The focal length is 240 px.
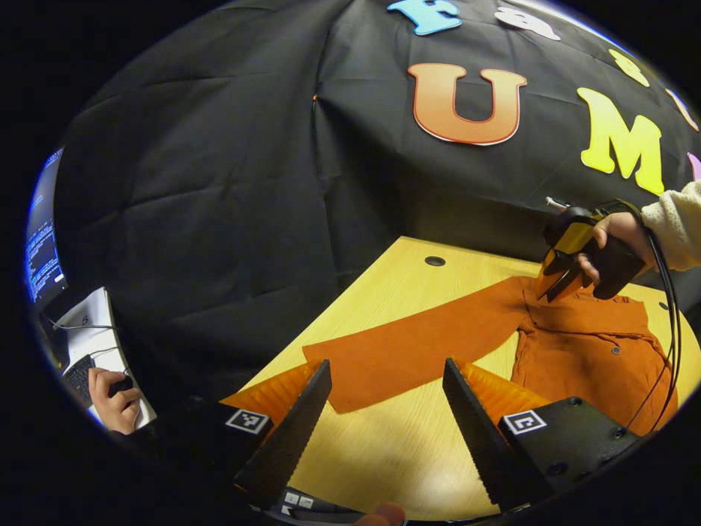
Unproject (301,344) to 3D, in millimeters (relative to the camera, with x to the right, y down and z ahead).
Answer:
(-79, 138, 343)

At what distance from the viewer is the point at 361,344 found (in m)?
0.337

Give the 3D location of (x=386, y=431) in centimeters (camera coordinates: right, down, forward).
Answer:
(2.9, 21.3, 20.3)

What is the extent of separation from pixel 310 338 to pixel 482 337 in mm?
268

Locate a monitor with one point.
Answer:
(42, 239)

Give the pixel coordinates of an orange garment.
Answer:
[589, 351]

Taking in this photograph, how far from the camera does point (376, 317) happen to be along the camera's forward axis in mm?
397

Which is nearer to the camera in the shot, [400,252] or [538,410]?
[538,410]

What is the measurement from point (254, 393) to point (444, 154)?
2.121 feet

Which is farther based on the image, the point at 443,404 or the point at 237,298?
the point at 237,298

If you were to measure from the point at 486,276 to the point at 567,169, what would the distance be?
15.73 inches

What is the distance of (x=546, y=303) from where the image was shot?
36.5 cm

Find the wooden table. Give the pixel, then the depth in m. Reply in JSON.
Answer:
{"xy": [402, 284], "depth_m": 0.496}

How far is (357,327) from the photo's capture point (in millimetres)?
374

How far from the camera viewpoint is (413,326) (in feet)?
1.198

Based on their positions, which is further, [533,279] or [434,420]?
[533,279]

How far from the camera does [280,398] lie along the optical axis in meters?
0.098

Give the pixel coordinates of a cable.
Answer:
(675, 323)

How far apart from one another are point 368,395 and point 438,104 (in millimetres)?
706

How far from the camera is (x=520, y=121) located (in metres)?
0.377

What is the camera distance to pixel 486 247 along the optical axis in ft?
1.971
